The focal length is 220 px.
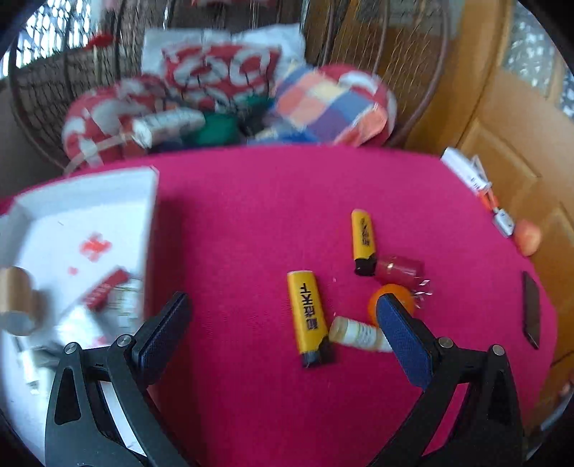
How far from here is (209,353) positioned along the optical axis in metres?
0.139

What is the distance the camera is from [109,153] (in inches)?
9.82

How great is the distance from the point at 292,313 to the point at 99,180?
0.245m

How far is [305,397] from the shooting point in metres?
0.129

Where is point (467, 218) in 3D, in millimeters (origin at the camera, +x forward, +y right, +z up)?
(311, 347, 32)

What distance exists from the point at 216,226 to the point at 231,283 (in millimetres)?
65

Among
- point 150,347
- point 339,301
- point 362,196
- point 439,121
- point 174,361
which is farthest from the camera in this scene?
point 439,121

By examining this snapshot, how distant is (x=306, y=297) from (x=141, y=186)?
202 mm

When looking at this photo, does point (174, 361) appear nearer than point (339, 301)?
Yes

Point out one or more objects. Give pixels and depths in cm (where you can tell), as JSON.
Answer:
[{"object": "red cylinder", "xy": [398, 269], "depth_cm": 17.3}, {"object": "small pale bottle", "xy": [355, 332], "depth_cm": 14.7}, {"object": "magenta cloth", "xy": [273, 216], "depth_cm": 23.4}, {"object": "white tray", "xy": [83, 201]}, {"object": "orange ball", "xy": [398, 290]}]

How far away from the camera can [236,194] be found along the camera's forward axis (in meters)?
0.246

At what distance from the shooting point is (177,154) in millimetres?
282

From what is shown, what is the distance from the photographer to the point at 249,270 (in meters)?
0.189

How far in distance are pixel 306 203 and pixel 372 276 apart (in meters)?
0.111

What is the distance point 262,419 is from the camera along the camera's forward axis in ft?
0.374

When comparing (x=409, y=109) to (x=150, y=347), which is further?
(x=409, y=109)

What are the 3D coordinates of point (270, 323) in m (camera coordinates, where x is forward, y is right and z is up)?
(0.163, -0.010, -0.069)

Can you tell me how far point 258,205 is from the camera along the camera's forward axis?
0.789 feet
